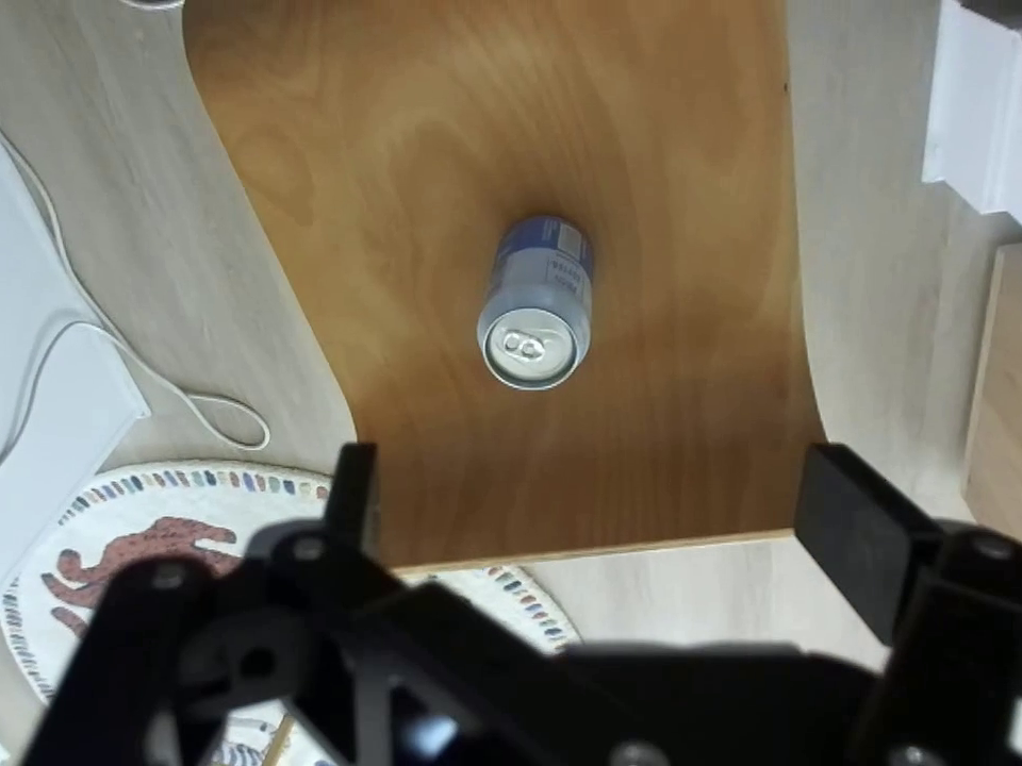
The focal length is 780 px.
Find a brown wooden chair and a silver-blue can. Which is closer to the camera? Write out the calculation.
Brown wooden chair: pixel (657, 468), depth ≈ 59.9 cm
Silver-blue can: pixel (539, 304), depth ≈ 46.1 cm
Compare the depths: 46.1 < 59.9
Closer: silver-blue can
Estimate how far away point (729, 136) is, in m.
0.49
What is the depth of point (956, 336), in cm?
124.5
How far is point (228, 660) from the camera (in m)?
0.11
